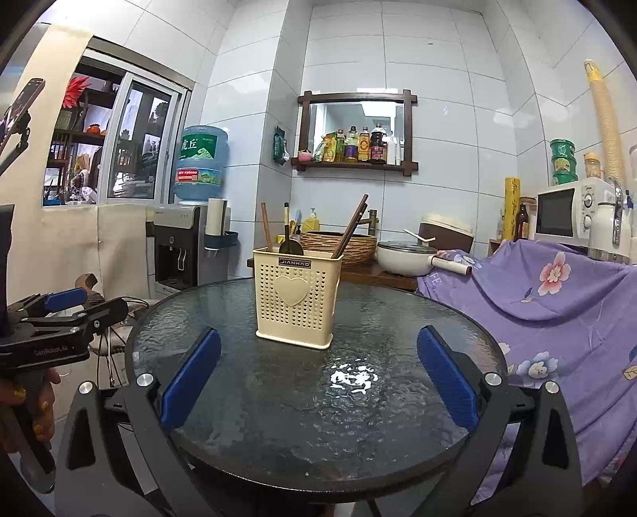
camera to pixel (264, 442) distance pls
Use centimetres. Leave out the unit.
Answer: 19.0
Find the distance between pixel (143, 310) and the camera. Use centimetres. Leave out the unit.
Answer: 57.2
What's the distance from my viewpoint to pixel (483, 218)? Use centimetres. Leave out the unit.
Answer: 122.3
